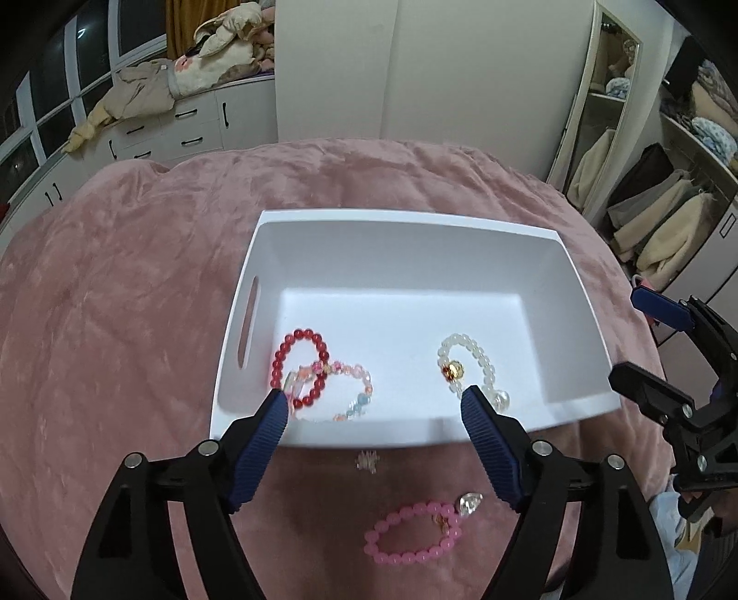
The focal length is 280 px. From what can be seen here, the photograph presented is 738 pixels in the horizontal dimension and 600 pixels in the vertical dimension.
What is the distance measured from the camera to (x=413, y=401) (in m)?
0.247

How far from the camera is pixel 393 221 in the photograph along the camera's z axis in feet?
0.724

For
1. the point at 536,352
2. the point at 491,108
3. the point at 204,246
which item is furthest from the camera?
the point at 491,108

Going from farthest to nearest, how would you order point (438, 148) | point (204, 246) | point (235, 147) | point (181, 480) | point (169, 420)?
point (235, 147)
point (438, 148)
point (204, 246)
point (169, 420)
point (181, 480)

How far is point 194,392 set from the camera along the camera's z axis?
0.217 metres

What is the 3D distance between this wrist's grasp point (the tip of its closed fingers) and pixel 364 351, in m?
0.138

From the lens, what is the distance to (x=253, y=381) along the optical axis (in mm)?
208

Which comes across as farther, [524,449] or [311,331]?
[311,331]

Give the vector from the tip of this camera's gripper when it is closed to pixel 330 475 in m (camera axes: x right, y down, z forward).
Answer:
(-0.034, 0.093, 0.073)

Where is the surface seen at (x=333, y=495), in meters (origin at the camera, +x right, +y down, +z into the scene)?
(-0.031, 0.142, 0.195)

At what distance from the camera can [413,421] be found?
0.145 m

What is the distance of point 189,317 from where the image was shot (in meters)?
0.255

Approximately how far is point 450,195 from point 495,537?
426 mm

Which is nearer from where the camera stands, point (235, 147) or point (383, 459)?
point (383, 459)

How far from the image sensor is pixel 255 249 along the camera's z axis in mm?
208

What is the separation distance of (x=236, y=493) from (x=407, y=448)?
183 millimetres

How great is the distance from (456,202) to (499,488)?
381 mm

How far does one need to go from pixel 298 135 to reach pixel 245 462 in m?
1.089

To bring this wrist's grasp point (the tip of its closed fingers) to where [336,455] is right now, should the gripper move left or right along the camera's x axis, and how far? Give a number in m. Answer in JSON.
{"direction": "left", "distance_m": 0.029}

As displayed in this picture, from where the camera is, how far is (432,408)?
244 mm

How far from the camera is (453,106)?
2.778 ft

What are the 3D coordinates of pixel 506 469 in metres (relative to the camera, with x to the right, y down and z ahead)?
(0.040, 0.044, 0.068)

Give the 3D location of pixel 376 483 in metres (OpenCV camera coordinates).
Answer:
(0.004, 0.134, 0.204)

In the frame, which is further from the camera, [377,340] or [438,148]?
[438,148]

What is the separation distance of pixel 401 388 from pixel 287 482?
13.1 centimetres

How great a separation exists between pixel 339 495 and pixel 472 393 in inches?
6.28

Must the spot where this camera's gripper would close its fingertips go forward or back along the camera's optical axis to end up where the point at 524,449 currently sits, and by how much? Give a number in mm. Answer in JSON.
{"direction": "back", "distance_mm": 60}
